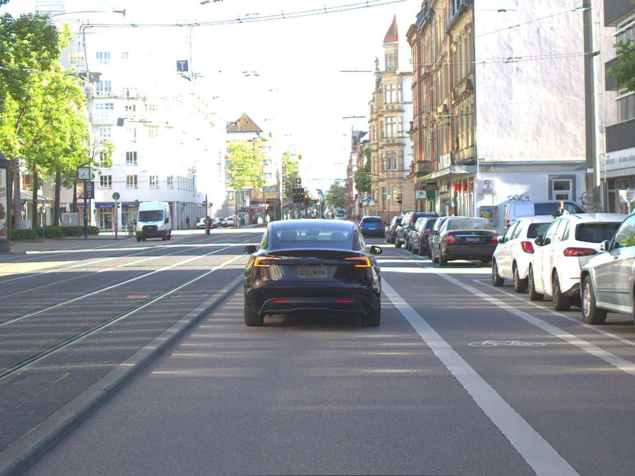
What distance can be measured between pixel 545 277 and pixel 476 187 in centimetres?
5253

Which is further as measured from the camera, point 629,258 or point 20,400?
point 629,258

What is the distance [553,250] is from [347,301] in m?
7.22

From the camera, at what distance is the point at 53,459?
28.1 ft

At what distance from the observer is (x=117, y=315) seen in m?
19.5

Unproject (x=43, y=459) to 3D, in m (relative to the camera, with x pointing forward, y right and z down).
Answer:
(8.50, -1.71, 1.37)

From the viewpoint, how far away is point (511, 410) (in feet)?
35.2

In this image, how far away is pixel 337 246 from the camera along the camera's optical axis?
17473mm

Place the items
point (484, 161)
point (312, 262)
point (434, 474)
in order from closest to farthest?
point (434, 474) → point (312, 262) → point (484, 161)

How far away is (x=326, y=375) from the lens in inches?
511

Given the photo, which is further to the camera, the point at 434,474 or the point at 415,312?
the point at 415,312

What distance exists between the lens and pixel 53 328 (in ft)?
58.8

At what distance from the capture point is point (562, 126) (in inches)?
2785

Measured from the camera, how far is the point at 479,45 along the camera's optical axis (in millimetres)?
75147

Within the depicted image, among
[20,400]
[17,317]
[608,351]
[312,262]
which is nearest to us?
[20,400]

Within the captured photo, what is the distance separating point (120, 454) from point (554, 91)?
6386 cm

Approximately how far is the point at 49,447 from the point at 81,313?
11533 millimetres

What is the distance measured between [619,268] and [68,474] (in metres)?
11.0

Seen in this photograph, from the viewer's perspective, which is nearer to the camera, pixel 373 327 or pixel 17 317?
pixel 373 327

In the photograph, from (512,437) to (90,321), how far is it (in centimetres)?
1028

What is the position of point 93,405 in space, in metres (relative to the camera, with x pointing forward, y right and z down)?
(10.62, -1.74, 1.29)

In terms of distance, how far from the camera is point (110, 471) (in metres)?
8.48

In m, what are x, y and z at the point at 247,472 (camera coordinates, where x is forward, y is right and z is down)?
(8.30, -0.42, 1.42)
